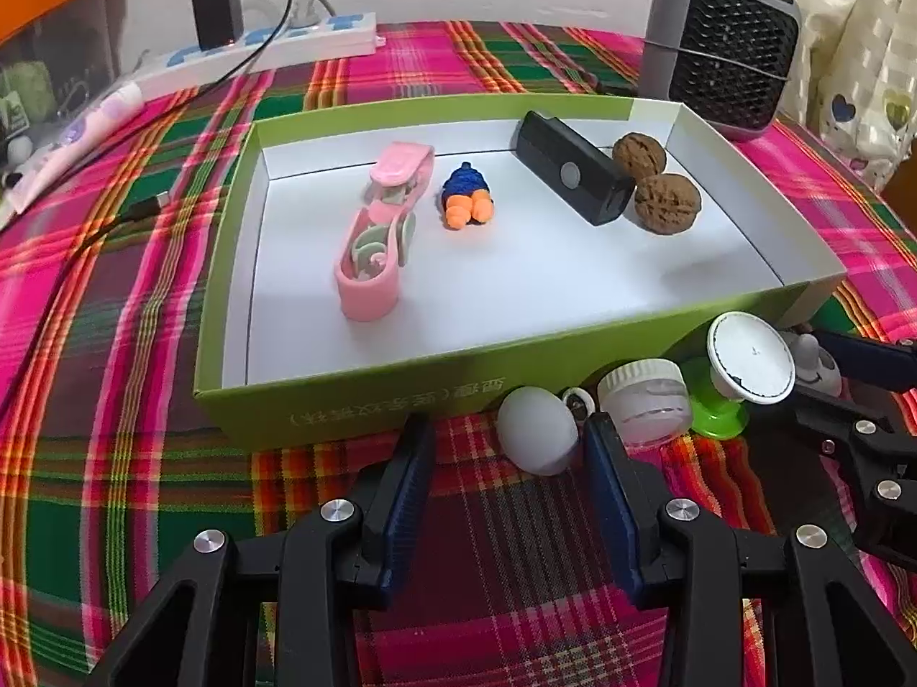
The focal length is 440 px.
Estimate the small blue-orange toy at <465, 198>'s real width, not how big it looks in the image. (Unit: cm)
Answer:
2.0 centimetres.
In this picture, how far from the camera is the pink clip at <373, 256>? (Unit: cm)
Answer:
14.5 centimetres.
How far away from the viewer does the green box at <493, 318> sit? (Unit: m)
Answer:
0.157 metres.
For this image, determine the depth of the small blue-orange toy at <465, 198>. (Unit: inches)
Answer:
7.0 inches.
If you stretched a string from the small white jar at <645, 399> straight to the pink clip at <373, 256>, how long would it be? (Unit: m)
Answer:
0.098 metres.
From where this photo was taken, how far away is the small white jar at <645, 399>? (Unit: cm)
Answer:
11.7 centimetres.
